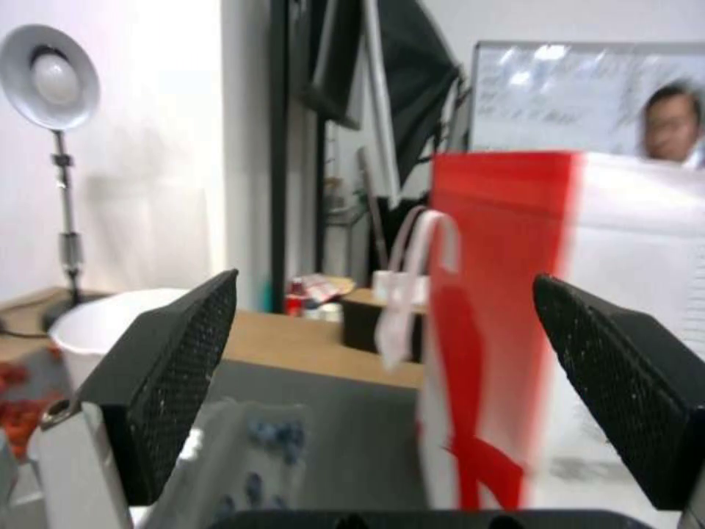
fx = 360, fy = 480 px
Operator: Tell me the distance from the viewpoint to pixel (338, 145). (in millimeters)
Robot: 2832 millimeters
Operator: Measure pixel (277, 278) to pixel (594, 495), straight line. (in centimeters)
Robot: 90.9 centimeters
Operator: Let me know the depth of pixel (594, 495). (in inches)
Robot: 7.6 inches
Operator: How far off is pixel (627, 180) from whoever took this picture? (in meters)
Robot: 0.159 meters
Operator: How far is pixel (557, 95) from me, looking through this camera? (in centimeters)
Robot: 229.1 centimeters
